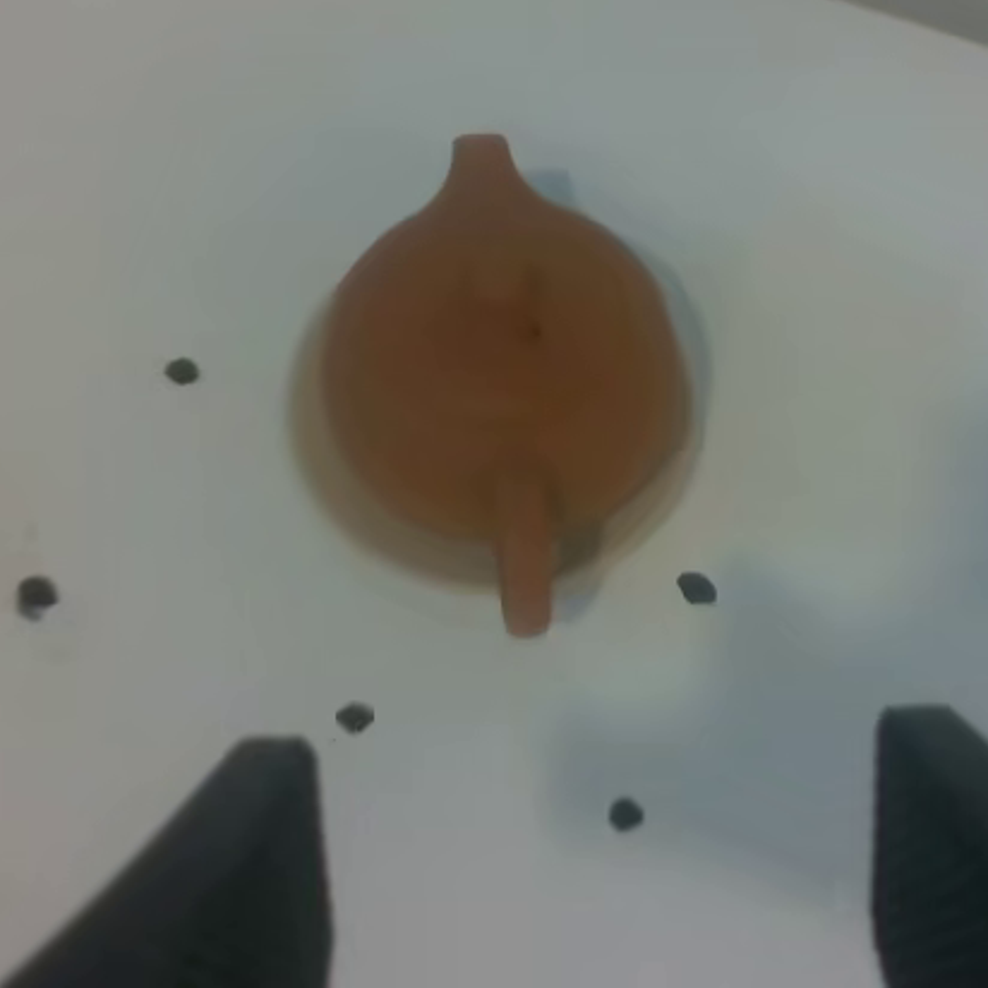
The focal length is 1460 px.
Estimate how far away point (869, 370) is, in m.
0.434
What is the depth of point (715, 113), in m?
0.472
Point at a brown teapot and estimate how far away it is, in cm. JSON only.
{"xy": [504, 370], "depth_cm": 36.9}
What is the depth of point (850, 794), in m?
0.378
